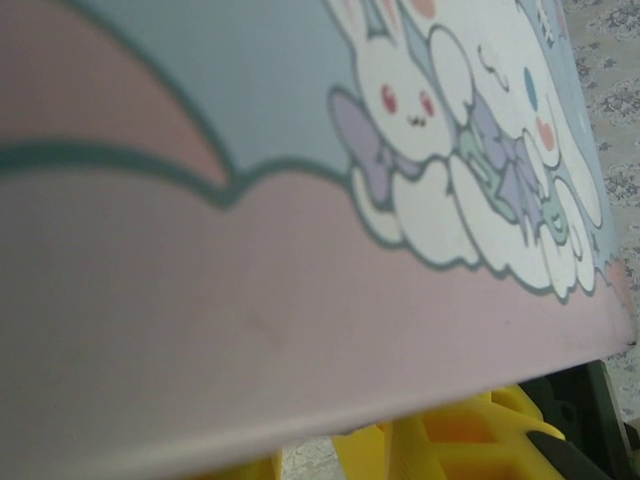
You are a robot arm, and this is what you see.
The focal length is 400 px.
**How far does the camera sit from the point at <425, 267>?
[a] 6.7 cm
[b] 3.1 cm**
a

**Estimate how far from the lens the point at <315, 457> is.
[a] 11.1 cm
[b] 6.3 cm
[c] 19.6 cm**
c

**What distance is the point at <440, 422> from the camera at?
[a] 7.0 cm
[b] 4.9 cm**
a

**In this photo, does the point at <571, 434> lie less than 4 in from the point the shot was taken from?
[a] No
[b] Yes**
a

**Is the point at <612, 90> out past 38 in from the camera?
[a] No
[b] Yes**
a

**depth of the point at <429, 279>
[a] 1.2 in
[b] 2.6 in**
b

